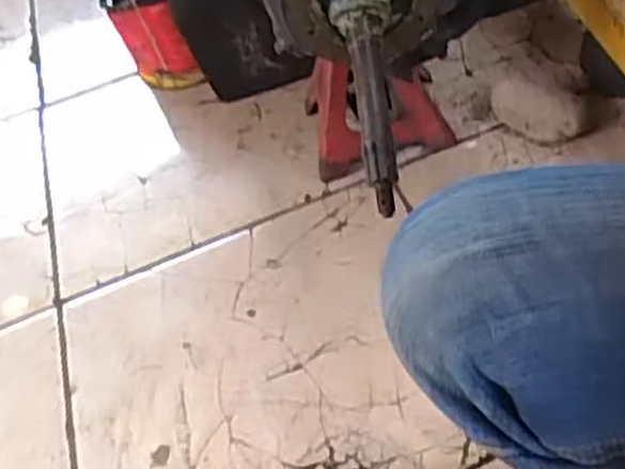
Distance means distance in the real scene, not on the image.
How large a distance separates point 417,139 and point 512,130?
121 mm

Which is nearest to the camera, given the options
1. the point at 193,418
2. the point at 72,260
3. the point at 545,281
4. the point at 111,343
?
the point at 545,281

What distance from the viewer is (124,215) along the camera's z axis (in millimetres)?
1074

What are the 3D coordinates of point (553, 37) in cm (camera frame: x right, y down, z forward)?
(33.9, -27.9, 110.6)

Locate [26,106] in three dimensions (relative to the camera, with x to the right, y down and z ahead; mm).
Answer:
(-399, -187, 1286)

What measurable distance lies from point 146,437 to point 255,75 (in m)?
0.509

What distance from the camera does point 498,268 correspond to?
308 mm

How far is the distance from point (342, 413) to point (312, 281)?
17.1cm

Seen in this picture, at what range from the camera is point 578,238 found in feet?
1.007

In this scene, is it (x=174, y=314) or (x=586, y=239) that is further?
(x=174, y=314)

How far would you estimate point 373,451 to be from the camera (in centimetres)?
77.1

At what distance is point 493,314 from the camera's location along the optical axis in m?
0.308

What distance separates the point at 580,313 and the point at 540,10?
0.916 meters

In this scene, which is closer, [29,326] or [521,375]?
[521,375]

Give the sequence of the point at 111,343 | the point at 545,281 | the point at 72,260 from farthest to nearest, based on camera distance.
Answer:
the point at 72,260 → the point at 111,343 → the point at 545,281

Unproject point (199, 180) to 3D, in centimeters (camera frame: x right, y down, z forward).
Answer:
(-13.4, -6.8, 106.5)

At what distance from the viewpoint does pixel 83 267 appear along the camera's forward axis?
3.401ft

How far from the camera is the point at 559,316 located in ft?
0.993

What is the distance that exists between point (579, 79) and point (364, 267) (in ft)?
1.259

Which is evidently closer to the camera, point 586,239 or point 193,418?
point 586,239

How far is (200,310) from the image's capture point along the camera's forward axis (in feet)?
3.073

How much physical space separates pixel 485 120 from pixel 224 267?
1.207ft

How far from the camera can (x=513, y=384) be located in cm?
31.8
